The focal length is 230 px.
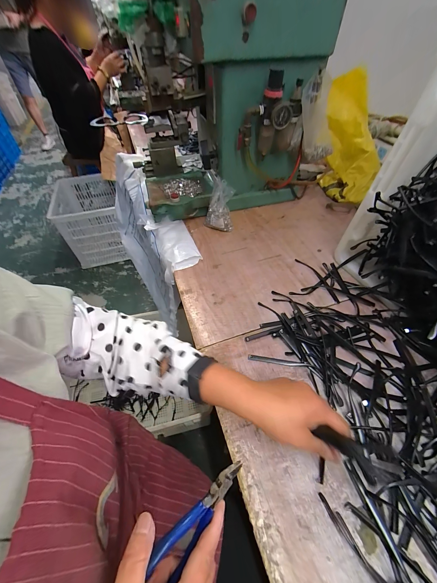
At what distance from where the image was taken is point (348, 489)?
28.2 cm

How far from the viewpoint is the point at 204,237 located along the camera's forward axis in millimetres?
593

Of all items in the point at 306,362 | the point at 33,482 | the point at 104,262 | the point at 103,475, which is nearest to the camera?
the point at 33,482

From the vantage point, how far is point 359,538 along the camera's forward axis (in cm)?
25.6

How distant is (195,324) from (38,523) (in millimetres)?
306

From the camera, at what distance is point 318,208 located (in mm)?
671

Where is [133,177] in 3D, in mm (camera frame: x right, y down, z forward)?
(-317, -423, 856)

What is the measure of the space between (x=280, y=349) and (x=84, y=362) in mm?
292

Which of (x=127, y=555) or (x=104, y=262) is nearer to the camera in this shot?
(x=127, y=555)

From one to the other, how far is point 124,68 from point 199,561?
2159 mm

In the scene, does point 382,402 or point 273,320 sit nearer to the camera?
point 382,402

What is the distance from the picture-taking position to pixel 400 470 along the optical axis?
27.8 cm

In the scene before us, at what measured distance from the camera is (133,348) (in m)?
0.28

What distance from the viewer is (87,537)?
178mm

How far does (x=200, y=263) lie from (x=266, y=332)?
22.1 cm

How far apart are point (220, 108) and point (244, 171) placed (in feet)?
0.46

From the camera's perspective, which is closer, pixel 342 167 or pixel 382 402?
pixel 382 402

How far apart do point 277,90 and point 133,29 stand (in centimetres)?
30.7

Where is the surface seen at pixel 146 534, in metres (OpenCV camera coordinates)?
(-0.059, 0.201, 0.190)

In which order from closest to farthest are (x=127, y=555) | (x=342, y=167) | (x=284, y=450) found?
(x=127, y=555) → (x=284, y=450) → (x=342, y=167)

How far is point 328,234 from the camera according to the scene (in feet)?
1.98

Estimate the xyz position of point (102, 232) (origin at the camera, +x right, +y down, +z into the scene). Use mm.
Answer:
(-703, -357, 1398)

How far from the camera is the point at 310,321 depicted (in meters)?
0.43
